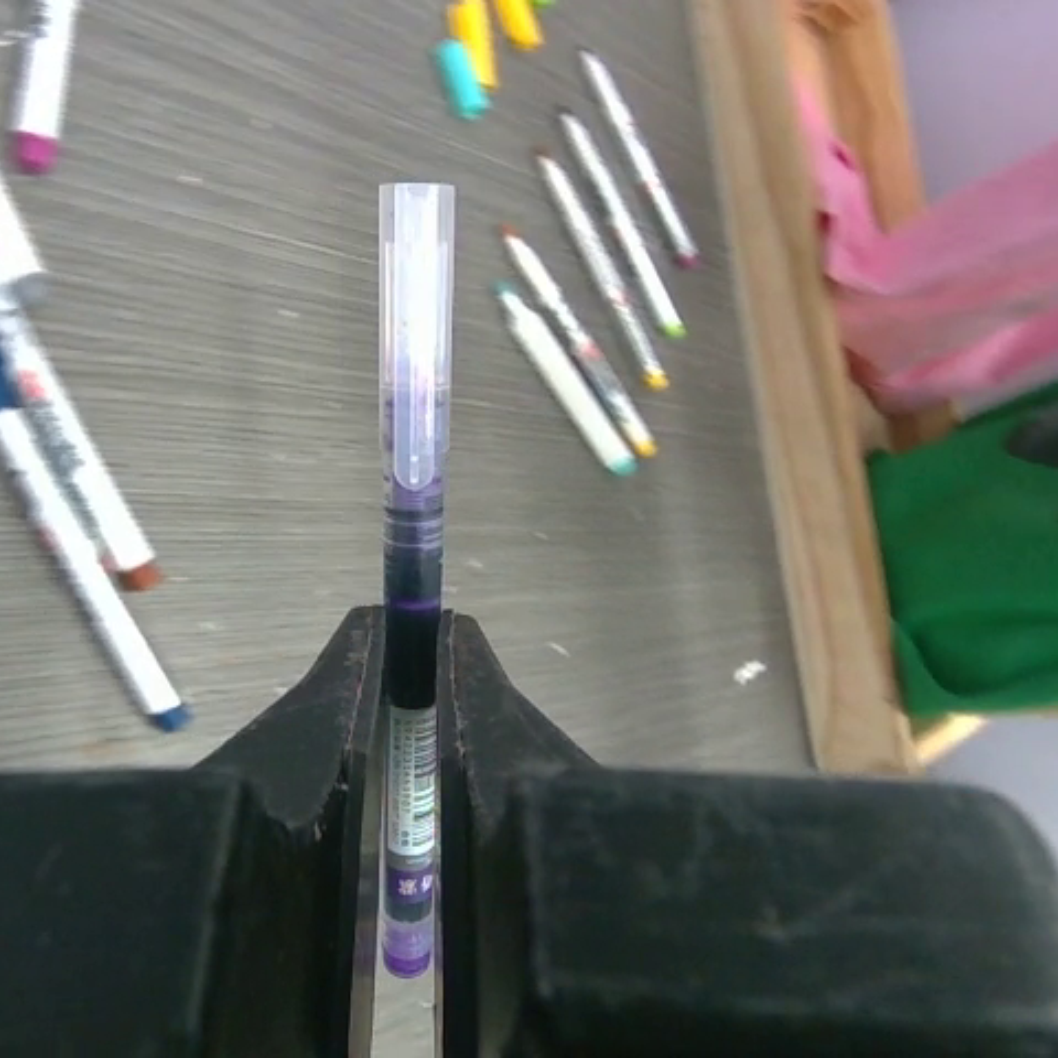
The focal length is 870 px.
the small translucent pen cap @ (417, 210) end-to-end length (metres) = 0.04
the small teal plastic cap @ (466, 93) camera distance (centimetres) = 38
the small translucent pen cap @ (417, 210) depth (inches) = 5
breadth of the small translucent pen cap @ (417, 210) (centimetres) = 1
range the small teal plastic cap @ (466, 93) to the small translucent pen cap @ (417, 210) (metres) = 0.30
